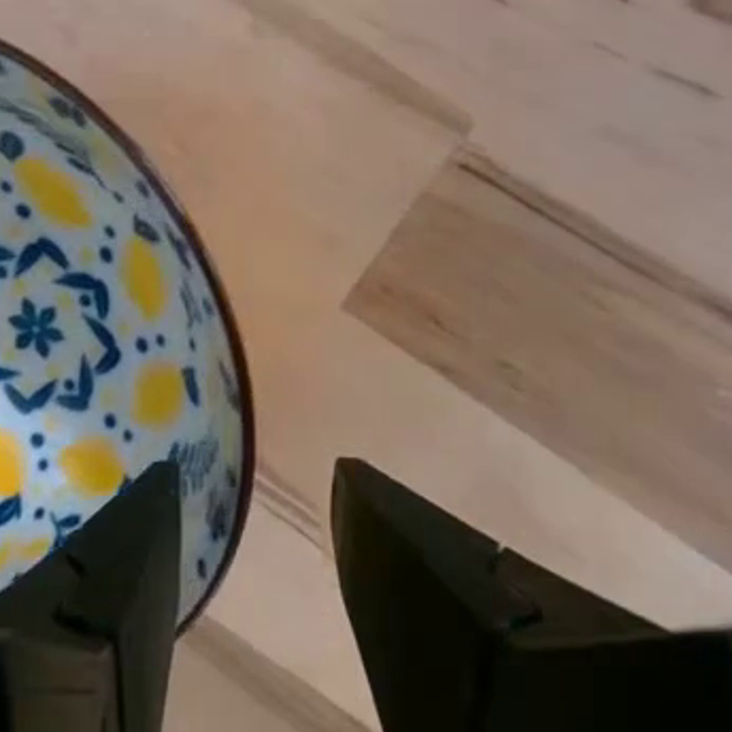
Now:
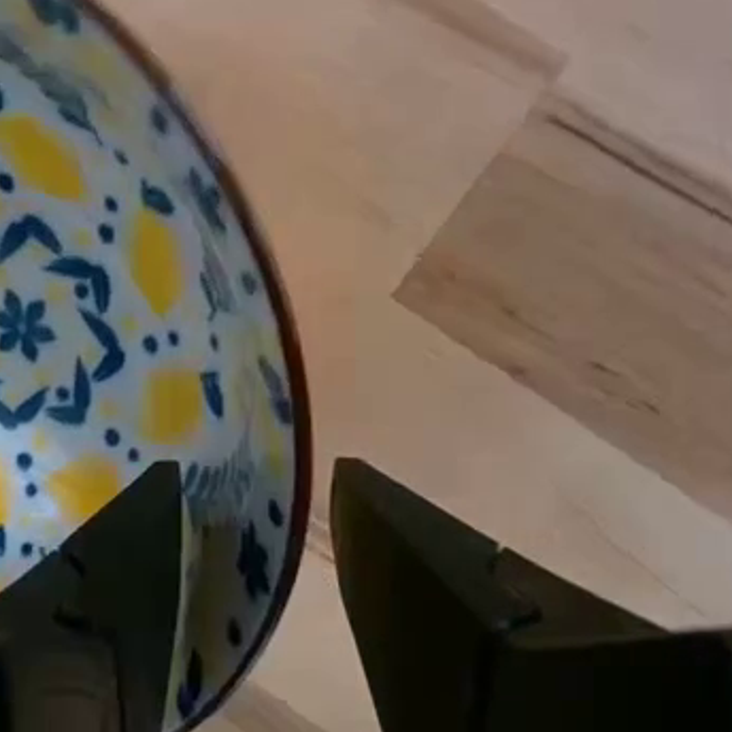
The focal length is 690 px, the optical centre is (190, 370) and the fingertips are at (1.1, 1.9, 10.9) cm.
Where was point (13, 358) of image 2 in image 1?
[28, 354]
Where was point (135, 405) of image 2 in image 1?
[129, 394]
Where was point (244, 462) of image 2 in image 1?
[212, 440]
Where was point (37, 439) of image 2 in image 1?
[48, 422]
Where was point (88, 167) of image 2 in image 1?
[91, 202]
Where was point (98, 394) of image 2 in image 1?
[99, 385]
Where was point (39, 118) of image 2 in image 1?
[52, 163]
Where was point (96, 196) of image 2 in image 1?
[98, 225]
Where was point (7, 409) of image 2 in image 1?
[23, 397]
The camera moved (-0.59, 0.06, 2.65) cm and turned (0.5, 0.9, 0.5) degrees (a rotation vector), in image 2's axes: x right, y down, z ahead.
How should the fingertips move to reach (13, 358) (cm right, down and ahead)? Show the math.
Same point in image 1: (28, 354)
Lens distortion: small
With the camera's turn undone = (28, 354) rotated by (-0.5, -0.9, -0.5) degrees = (16, 361)
Disparity in x = 16 − 13 = 3 px, too small to triangulate
Depth ≈ 14.0 cm
Right of the camera = (x − centre x) × depth / focal length = (13 − 190) × 14.0 / 690 = -3.6 cm
Down from the camera = (y − centre y) × depth / focal length = (358 − 370) × 14.0 / 690 = -0.2 cm
Offset = (right, down, depth) − fingertips = (-3.6, -0.2, 14.0) − (1.1, 1.9, 10.9) = (-4.7, -2.1, 3.1) cm
Is that point where the fingertips would close? no
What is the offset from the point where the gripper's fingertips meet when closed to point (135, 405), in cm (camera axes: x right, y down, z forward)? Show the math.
Same point in image 1: (129, 394)
Lens distortion: small
With the camera's turn undone = (129, 394) rotated by (-0.5, -0.9, -0.5) degrees = (118, 401)
Disparity in x = 118 − 135 = -17 px
Pixels from centre = 118 − 190 = -72 px
Depth = (focal length × move right − pixels from centre × move ahead) / disparity = (690 × (-0.59) − (-72) × 2.65) / (-17) = (-407.1 − (-190.8)) / (-17) = -216.3 / (-17) = 12.7 cm
Right of the camera = (x − centre x) × depth / focal length = (135 − 190) × 12.7 / 690 = -1.0 cm
Down from the camera = (y − centre y) × depth / focal length = (405 − 370) × 12.7 / 690 = 0.6 cm
Offset = (right, down, depth) − fingertips = (-1.0, 0.6, 12.7) − (1.1, 1.9, 10.9) = (-2.1, -1.3, 1.8) cm
Is that point where the fingertips would close? no
